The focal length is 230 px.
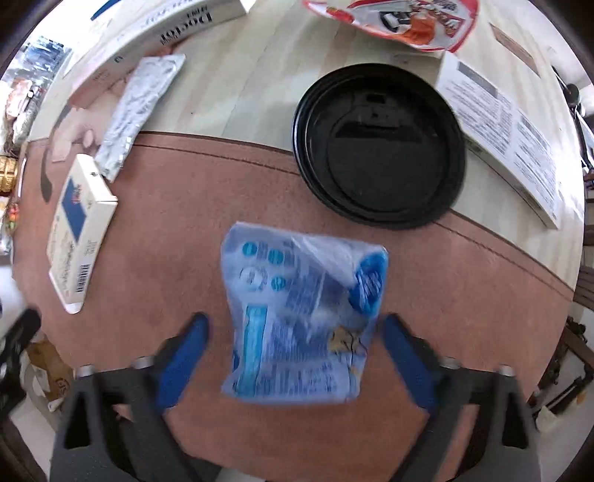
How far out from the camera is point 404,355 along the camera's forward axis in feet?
0.244

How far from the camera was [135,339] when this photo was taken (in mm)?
130

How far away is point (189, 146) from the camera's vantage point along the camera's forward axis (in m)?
0.115

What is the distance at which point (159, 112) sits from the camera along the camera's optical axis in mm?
118

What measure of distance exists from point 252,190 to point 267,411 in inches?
5.15

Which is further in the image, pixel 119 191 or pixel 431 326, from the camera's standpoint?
pixel 119 191

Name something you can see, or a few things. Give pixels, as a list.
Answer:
- printed leaflet (512, 136)
- crumpled blue-and-white plastic wrapper (297, 322)
- red-and-white snack packet (401, 18)
- white book (167, 33)
- black plastic lid (378, 145)
- box (80, 230)

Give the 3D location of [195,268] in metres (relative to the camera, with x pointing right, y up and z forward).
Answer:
(-0.055, -0.010, 0.118)

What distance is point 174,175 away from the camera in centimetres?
11.7

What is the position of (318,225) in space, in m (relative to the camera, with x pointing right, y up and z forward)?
(0.011, 0.011, 0.108)

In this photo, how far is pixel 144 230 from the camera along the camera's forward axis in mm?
122

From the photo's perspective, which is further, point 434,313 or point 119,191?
point 119,191

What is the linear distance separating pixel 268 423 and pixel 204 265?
109mm

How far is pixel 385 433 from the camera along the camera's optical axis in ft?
0.350

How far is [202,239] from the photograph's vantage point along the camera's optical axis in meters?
0.116

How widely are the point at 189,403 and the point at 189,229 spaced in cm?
12.2

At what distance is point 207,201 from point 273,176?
3.8 cm
